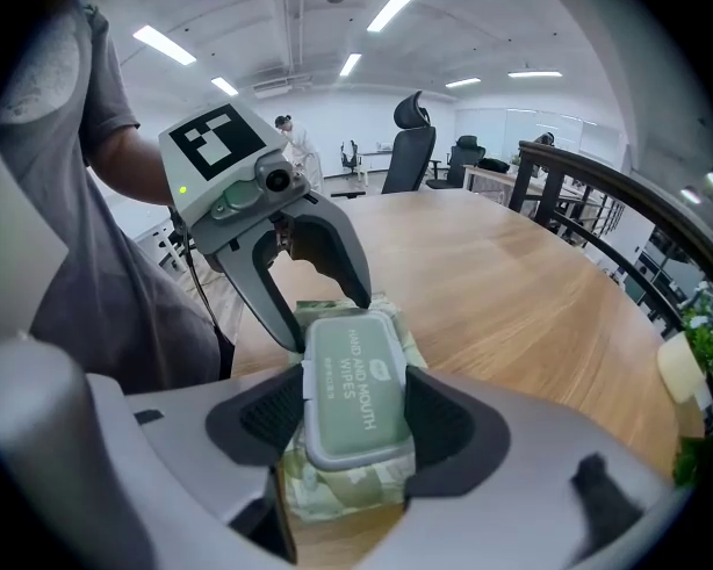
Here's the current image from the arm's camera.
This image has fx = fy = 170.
How far is the grey-green lid located at (353,385) from where the picture was taken?
Answer: 99 mm
Looking at this photo, what's the depth of point (495,179)?
Answer: 1254 mm
Tell which is farther away: point (375,233) or point (278,297).
Answer: Point (375,233)
Relative to the camera, is point (387,396) farther off than point (325,361)?
Answer: No
